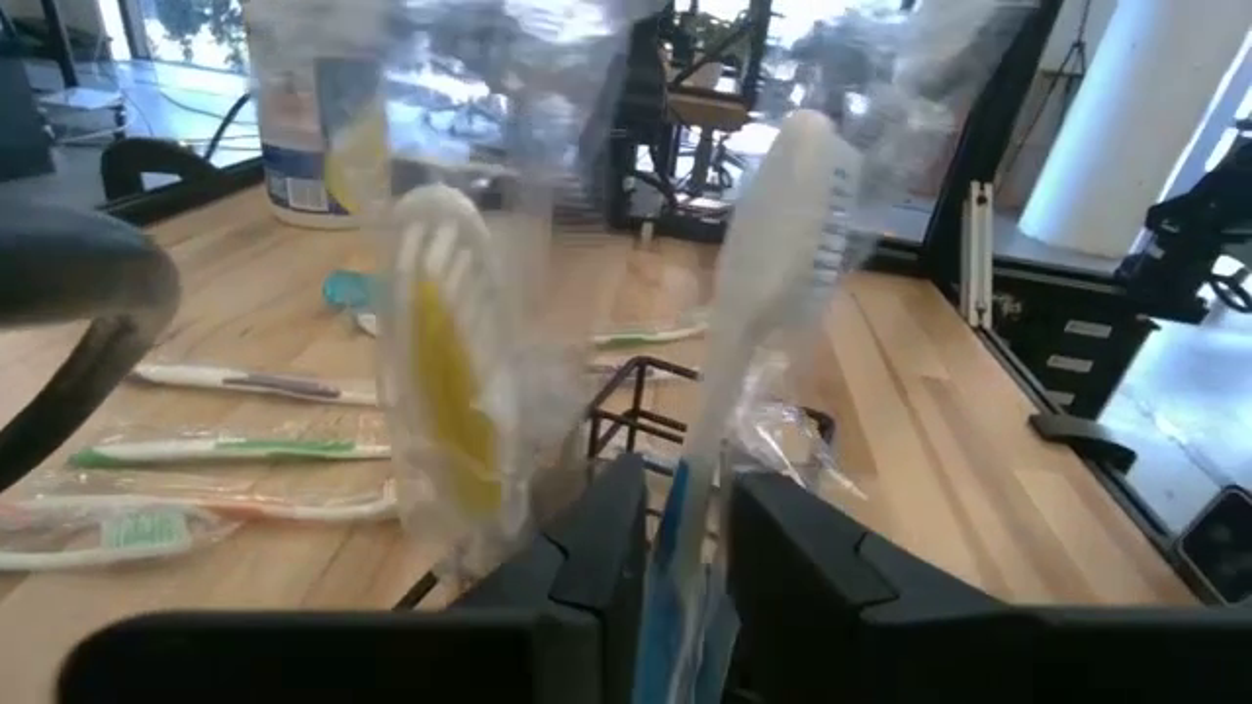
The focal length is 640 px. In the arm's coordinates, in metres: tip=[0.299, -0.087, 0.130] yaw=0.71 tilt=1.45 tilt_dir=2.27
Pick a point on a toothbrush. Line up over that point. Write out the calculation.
Toothbrush: pixel (159, 450)
Going straight down, the gripper lands at: (685, 479)
Offset right in the picture ≈ -0.208 m
Offset up in the picture ≈ 0.147 m
Picture right, in the arm's axes = (cos(yaw), sin(yaw)) = (cos(0.71), sin(0.71)) = (0.758, 0.652)
Picture up, in the arm's axes = (-sin(yaw), cos(yaw)) = (-0.652, 0.758)
Move = offset right * picture right + offset up * picture up = -0.208 * (0.758, 0.652) + 0.147 * (-0.652, 0.758) = (-0.254, -0.024) m
Target = tip + move = (0.299, -0.087) + (-0.254, -0.024) = (0.045, -0.111) m
Distance to move = sqrt((-0.254)^2 + (-0.024)^2) = 0.255 m
Lined up before the move (within 0.02 m)? 0.255 >= 0.02, so no
